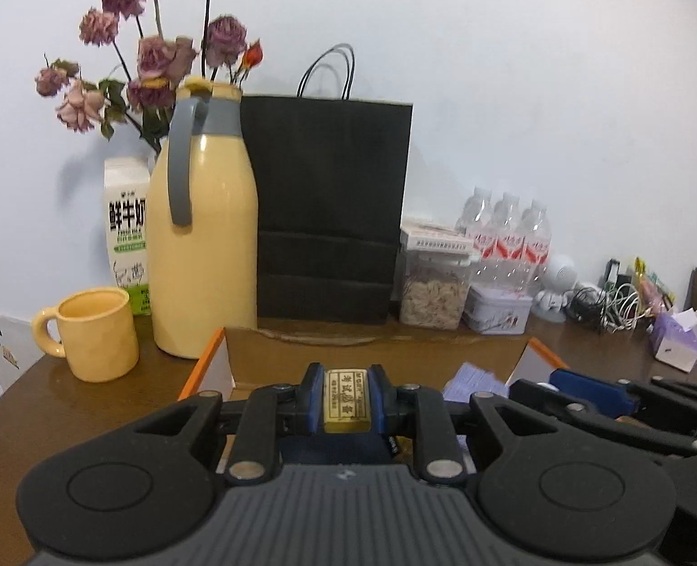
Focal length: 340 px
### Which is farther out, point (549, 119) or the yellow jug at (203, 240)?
point (549, 119)

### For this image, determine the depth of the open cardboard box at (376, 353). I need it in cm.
approx. 32 centimeters

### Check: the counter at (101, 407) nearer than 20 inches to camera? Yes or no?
yes

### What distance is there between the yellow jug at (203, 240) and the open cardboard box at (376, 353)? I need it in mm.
approx. 207 millimeters

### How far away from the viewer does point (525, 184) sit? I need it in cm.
approx. 57 centimeters

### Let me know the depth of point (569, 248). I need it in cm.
approx. 62 centimeters

